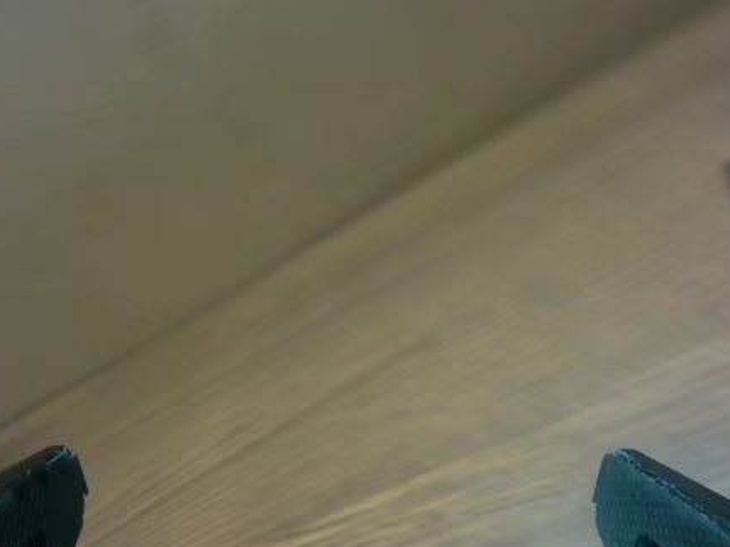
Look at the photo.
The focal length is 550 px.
Weighing point 681,300 against point 75,385 for camera distance, the nearer is point 681,300.
Of point 508,476 and point 437,420, the one farther from the camera is point 437,420.
The camera is separated from point 407,534 by 29.6 cm.
From the look of it, point 663,90 is 48.9 cm from the camera.
From the lens, point 48,268 is about 63.6 cm away.
